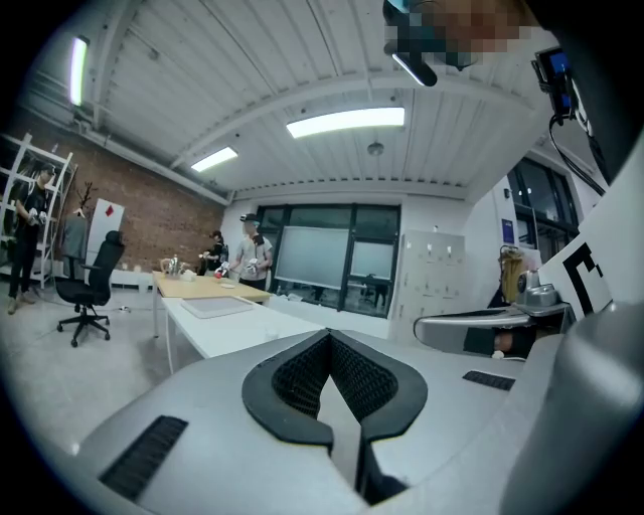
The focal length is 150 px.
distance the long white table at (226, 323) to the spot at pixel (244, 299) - 1.5 ft
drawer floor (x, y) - no drawer floor in this image
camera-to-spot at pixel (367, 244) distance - 9.5 ft
